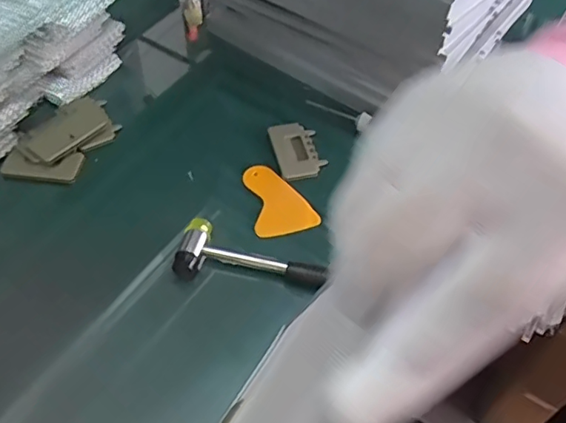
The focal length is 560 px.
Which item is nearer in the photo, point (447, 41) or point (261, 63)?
point (447, 41)

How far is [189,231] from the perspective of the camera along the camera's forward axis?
573 millimetres

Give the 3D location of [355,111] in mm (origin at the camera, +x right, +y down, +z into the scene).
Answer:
(96, -131, 727)

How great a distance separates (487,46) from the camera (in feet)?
2.280

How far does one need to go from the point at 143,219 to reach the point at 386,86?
55.9 centimetres

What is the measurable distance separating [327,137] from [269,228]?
0.224 m

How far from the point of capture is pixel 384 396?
0.140 meters

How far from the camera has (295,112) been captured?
0.792m

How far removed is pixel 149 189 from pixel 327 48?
464 millimetres

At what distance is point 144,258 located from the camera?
3.536ft

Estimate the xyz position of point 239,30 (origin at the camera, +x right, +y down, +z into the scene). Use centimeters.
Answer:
(-5.9, -24.8, 76.0)

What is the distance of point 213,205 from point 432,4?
23.70 inches

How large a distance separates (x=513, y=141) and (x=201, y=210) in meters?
0.924

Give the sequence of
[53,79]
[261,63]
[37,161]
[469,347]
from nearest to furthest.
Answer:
[469,347], [37,161], [53,79], [261,63]

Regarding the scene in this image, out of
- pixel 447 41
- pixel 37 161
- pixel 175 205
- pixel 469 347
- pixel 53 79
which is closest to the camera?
pixel 469 347

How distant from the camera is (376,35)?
63.5cm

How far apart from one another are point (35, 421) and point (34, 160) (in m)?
0.473

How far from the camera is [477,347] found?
0.455 feet

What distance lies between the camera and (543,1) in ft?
2.760

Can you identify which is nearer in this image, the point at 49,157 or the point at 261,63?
the point at 49,157

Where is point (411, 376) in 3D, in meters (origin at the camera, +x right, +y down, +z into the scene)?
(0.032, 0.042, 0.140)

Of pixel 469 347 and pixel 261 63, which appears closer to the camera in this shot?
pixel 469 347

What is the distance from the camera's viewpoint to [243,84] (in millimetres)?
812
